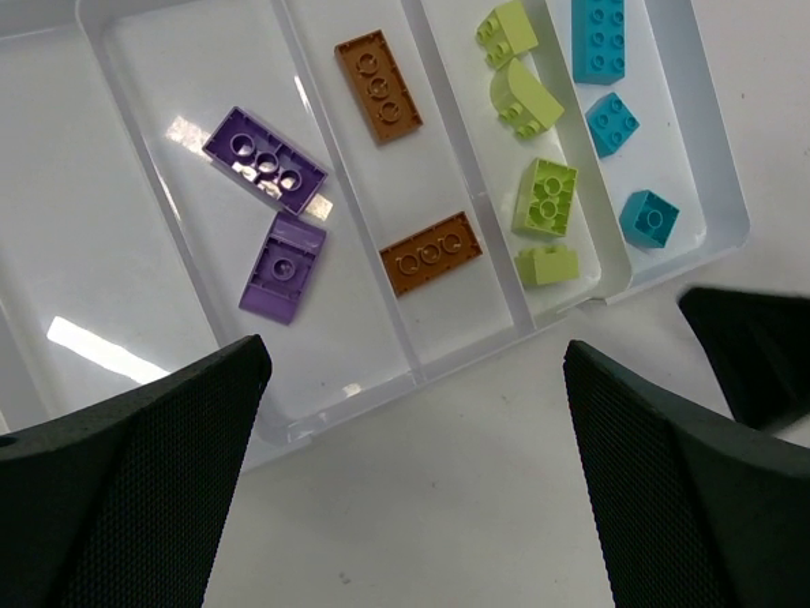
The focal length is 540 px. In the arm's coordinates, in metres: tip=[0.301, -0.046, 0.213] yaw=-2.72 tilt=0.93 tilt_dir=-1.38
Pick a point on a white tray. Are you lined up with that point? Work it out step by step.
White tray: at (141, 259)
Going straight down, the gripper lands at: (335, 315)
Gap right in the image ≈ -0.113 m
Gap up in the image ≈ 0.032 m
Image right, in the arm's axes = (cos(yaw), sin(yaw)) = (cos(-2.72), sin(-2.72)) = (-0.912, -0.409)
Image up, in the arm's axes = (-sin(yaw), cos(yaw)) = (0.409, -0.912)
Move = gap right × image right + gap up × image up = -0.113 × (-0.912, -0.409) + 0.032 × (0.409, -0.912) = (0.116, 0.017) m
New position = tip + move = (0.301, -0.046) + (0.116, 0.017) = (0.417, -0.029) m
Distance to move = √(0.116² + 0.017²) = 0.117 m
Lined up (within 0.02 m)? 0.117 ≥ 0.02, so no
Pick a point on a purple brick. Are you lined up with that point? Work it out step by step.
Purple brick: at (250, 150)
Going straight down, the gripper lands at: (335, 315)
Gap right in the image ≈ -0.052 m
Gap up in the image ≈ 0.095 m
Image right, in the arm's axes = (cos(yaw), sin(yaw)) = (cos(-2.72), sin(-2.72)) = (-0.912, -0.409)
Image up, in the arm's axes = (-sin(yaw), cos(yaw)) = (0.409, -0.912)
Move = gap right × image right + gap up × image up = -0.052 × (-0.912, -0.409) + 0.095 × (0.409, -0.912) = (0.086, -0.065) m
New position = tip + move = (0.301, -0.046) + (0.086, -0.065) = (0.387, -0.111) m
Distance to move = √(0.086² + (-0.065)²) = 0.108 m
Lined up (within 0.02 m)? 0.108 ≥ 0.02, so no
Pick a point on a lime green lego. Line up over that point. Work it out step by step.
Lime green lego: at (505, 34)
Going straight down, the gripper lands at: (335, 315)
Gap right in the image ≈ 0.100 m
Gap up in the image ≈ 0.179 m
Image right, in the arm's axes = (cos(yaw), sin(yaw)) = (cos(-2.72), sin(-2.72)) = (-0.912, -0.409)
Image up, in the arm's axes = (-sin(yaw), cos(yaw)) = (0.409, -0.912)
Move = gap right × image right + gap up × image up = 0.100 × (-0.912, -0.409) + 0.179 × (0.409, -0.912) = (-0.018, -0.204) m
New position = tip + move = (0.301, -0.046) + (-0.018, -0.204) = (0.283, -0.250) m
Distance to move = √((-0.018)² + (-0.204)²) = 0.205 m
Lined up already (within 0.02 m)? 0.205 ≥ 0.02, so no
